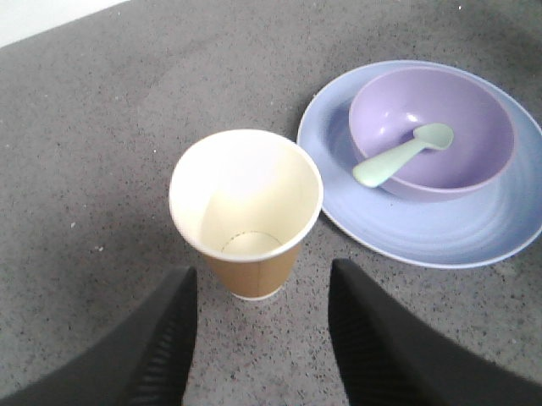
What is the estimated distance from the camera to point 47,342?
12.73 inches

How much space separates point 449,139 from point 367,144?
7.5 cm

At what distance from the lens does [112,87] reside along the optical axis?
467 mm

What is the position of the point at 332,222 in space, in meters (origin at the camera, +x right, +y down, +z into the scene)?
(0.063, 0.032, 0.370)

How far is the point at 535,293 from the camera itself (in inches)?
13.16

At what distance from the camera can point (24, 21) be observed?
47.7 cm

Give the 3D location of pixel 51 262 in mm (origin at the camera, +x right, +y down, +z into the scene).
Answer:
(-179, 65, 358)

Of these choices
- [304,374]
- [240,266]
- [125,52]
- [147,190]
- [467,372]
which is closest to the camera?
[467,372]

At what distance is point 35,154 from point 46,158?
14 millimetres

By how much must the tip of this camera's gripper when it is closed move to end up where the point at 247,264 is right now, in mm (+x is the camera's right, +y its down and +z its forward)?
(-8, 13, 108)

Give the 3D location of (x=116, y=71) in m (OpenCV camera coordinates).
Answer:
(-0.166, -0.132, 0.480)

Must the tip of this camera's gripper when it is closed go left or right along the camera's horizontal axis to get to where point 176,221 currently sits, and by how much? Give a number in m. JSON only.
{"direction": "left", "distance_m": 0.048}

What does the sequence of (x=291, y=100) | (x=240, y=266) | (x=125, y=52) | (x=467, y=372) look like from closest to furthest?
1. (x=467, y=372)
2. (x=240, y=266)
3. (x=291, y=100)
4. (x=125, y=52)

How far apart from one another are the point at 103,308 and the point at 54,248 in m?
0.075

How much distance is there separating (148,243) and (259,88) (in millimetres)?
207

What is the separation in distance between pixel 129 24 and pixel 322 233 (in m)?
0.366

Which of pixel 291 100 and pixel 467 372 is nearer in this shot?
pixel 467 372

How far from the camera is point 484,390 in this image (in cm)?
6.1

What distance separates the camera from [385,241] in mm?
342

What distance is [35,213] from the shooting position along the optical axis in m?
0.385

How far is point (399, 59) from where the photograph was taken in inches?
18.59

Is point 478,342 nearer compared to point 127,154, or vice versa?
point 478,342

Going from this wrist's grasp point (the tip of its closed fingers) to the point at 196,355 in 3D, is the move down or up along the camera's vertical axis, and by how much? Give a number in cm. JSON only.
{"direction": "down", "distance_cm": 9.7}

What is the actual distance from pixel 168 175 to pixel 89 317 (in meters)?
0.141

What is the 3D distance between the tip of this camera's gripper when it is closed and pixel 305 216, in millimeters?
139

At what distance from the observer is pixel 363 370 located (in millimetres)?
91

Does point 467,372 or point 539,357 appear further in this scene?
point 539,357
